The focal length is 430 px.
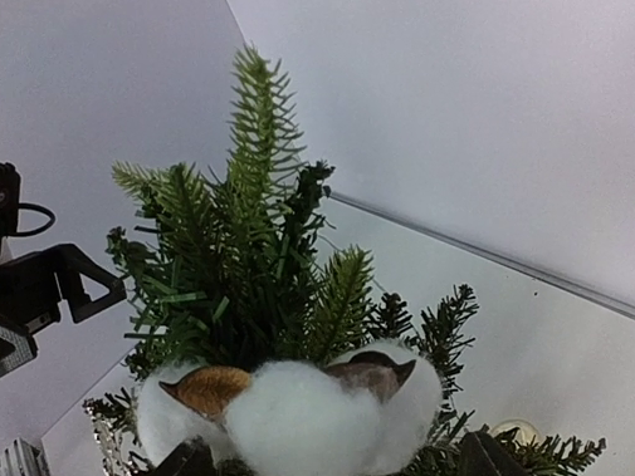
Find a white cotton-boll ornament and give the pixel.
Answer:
(304, 421)

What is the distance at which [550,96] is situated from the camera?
0.36m

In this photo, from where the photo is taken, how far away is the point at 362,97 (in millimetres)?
564

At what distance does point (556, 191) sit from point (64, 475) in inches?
31.73

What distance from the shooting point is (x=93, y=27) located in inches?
19.68

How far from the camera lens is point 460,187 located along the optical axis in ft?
1.80

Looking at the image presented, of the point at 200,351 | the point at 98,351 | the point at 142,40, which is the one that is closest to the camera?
the point at 200,351

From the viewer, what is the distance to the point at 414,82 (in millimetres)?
480

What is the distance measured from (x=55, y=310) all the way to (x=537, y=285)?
0.54 metres

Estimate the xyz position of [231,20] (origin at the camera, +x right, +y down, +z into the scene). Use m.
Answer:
(-0.141, -0.350, 0.631)

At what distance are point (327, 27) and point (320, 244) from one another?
1.156ft

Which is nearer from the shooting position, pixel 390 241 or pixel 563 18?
pixel 563 18

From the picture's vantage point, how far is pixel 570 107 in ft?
1.14

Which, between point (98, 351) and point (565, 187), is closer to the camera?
point (565, 187)

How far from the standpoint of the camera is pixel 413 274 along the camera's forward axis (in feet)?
1.97

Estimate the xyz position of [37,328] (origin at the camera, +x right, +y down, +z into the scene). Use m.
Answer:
(-0.228, 0.072, 0.296)

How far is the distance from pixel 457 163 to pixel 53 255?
45.8cm

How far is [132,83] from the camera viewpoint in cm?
56.8
